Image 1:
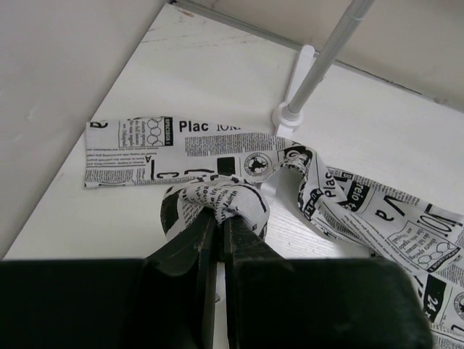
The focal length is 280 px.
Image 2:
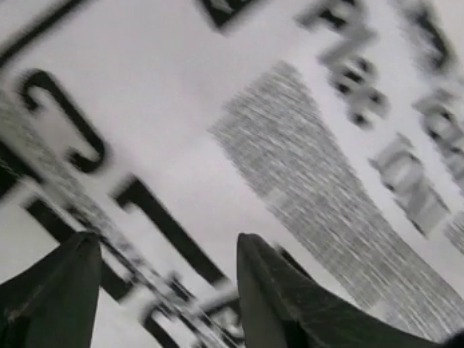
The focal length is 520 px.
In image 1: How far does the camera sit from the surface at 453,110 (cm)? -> 63.9
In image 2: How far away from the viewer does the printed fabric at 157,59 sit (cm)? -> 17.5
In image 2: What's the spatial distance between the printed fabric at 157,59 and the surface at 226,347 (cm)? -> 12.6
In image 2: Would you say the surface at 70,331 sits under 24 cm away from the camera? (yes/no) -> Yes.
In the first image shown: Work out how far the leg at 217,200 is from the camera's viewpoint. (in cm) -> 12.9
